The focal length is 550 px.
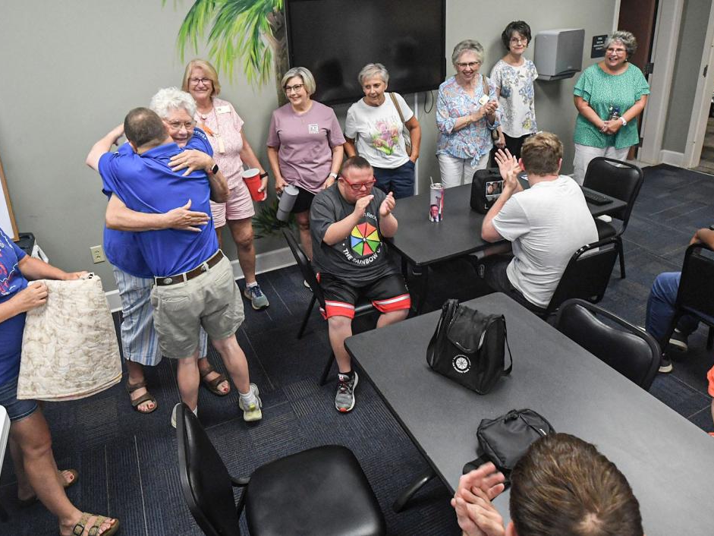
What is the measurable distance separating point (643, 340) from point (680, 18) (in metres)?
5.39

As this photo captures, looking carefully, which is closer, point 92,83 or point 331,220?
point 331,220

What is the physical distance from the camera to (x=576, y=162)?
490 cm

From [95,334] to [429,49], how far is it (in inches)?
141

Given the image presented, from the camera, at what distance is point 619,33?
14.6 feet

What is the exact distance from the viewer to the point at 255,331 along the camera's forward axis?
370 cm

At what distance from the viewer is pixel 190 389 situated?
8.53 feet

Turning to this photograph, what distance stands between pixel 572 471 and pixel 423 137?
418cm

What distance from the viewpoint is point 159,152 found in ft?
7.12

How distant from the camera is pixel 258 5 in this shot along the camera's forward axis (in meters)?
3.85

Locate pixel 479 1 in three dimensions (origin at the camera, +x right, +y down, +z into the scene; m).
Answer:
(1.05, -2.27, 4.68)

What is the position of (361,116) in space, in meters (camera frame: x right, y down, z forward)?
(0.03, -1.11, 4.02)

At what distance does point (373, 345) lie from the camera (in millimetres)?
2140

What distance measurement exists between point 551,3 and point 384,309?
378 centimetres

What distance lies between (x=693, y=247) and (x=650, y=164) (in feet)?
14.5

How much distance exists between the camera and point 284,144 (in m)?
3.89

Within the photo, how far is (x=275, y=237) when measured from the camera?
450 cm

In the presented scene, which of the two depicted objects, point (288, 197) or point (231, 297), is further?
point (288, 197)

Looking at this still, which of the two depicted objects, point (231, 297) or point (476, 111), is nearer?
point (231, 297)

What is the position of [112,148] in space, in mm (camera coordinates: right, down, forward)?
(-1619, -791, 3591)

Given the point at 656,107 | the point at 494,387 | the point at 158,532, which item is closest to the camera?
the point at 494,387

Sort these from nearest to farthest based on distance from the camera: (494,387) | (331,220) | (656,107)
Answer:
1. (494,387)
2. (331,220)
3. (656,107)

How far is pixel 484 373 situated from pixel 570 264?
44.0 inches
